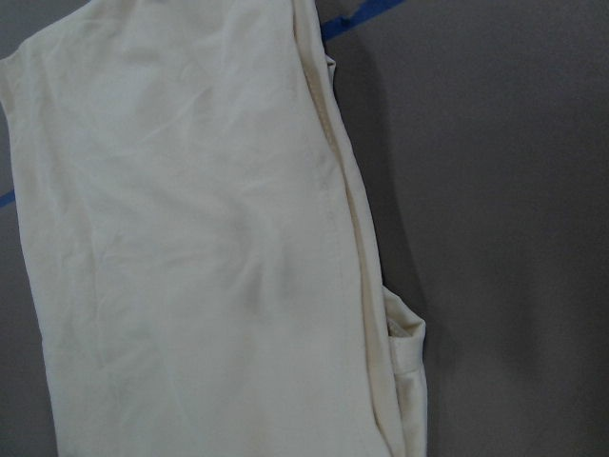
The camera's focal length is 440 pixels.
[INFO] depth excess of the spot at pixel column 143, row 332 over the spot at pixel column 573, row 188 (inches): 4.6
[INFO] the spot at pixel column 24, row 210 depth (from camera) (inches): 14.9
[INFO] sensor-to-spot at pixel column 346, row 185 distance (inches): 9.2
